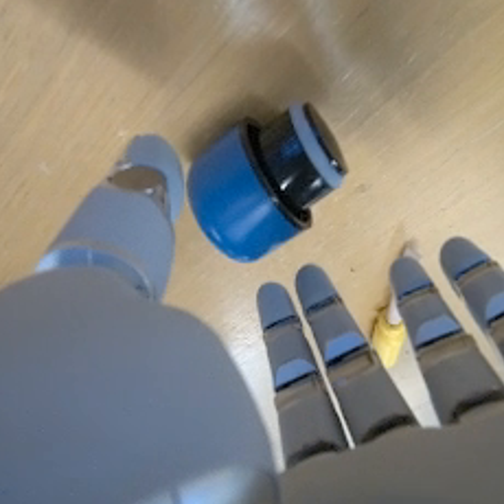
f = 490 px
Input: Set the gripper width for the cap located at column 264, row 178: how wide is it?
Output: 5.6 cm
